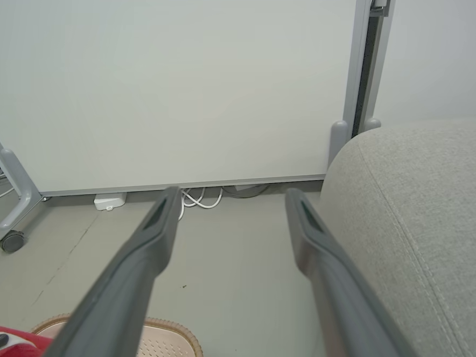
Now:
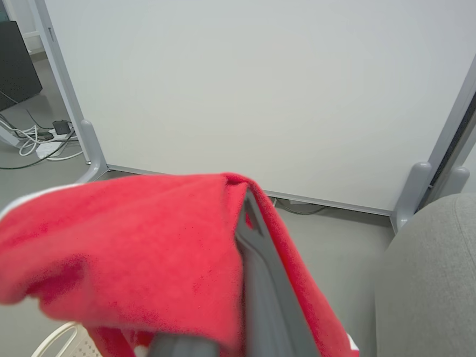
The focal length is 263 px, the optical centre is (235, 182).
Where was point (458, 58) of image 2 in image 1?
[342, 19]
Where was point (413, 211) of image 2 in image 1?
hidden
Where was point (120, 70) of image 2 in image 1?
[30, 88]
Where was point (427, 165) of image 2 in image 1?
[343, 123]
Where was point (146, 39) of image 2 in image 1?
[50, 50]
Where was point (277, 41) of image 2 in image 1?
[179, 31]
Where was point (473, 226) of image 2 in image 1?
[372, 152]
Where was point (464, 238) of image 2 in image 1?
[366, 163]
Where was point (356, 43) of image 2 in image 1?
[251, 21]
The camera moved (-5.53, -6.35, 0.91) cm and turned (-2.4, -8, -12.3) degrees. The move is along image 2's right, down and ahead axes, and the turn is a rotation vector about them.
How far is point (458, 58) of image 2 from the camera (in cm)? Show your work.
In image 1: (342, 19)
Lens distortion: too large to triangulate
Depth ≈ 46.7 cm
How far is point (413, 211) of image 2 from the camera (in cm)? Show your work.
In image 1: hidden, so can't triangulate
Depth ≈ 68.0 cm
